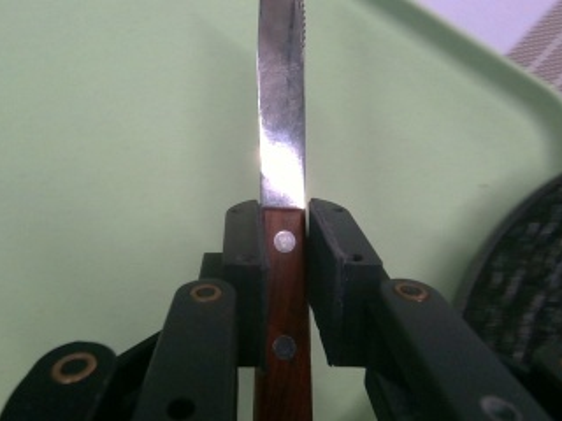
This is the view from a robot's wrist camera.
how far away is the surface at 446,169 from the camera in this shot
Around 6.6in.
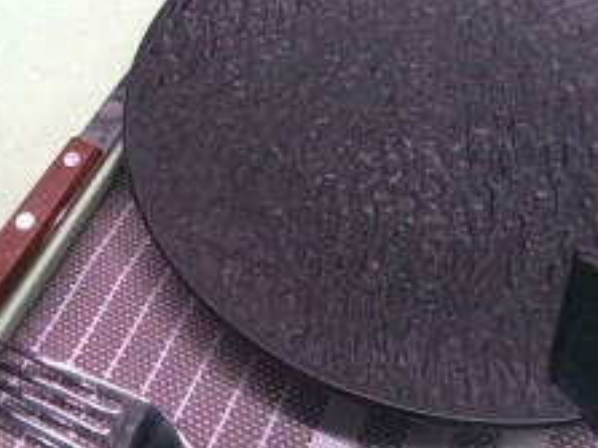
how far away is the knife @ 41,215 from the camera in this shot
Around 7.2in.
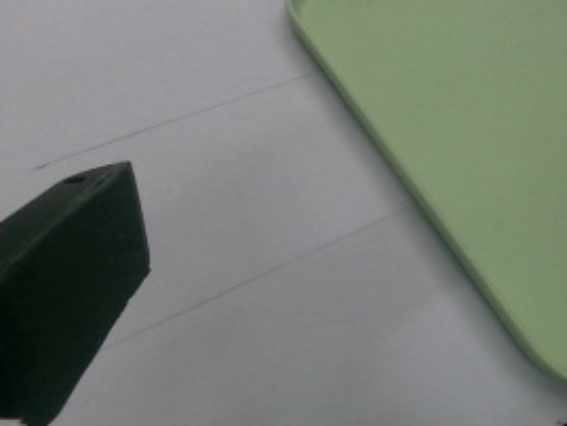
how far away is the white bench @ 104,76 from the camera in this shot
Around 9.7in.
